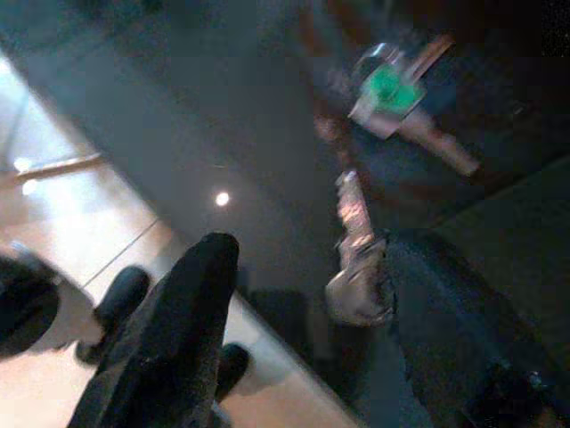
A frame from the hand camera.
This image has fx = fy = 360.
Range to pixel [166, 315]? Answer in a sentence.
Measured from the camera, pixel [166, 315] is 6.5cm away.

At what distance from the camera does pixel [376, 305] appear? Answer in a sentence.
Pixel [376, 305] has a depth from the camera of 10.9cm.

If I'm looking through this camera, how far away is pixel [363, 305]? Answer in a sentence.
The camera sees pixel [363, 305] at a depth of 11.0cm.

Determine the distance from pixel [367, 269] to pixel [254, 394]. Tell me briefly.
Straight-line distance, pixel [367, 269] to pixel [254, 394]: 61.9cm.

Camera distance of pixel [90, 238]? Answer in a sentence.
Along the camera's viewing axis, pixel [90, 238] is 73.5cm out.

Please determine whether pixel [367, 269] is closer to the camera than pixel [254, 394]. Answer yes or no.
yes

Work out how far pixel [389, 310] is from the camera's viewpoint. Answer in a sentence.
The camera sees pixel [389, 310] at a depth of 10.7cm.

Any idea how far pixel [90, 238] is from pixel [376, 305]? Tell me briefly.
Straight-line distance, pixel [90, 238] to pixel [376, 305]: 75.5cm.

